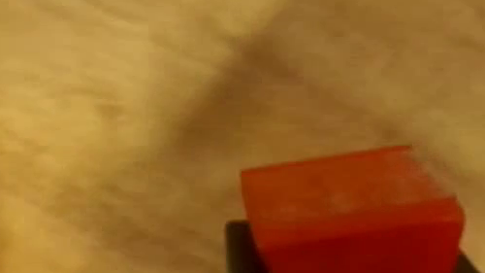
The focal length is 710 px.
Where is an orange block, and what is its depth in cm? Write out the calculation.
Location: (356, 241)
Edge pixels: (267, 270), (460, 240)
Apparent size = √((460 − 267)² + (270 − 240)²) = 195 px
True size ≈ 3.7 cm
Depth = focal length × true size / apparent size = 710 × 3.7 / 195 = 13.5 cm
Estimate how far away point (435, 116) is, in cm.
19.2
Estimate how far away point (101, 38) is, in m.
0.186
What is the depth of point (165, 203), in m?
0.207
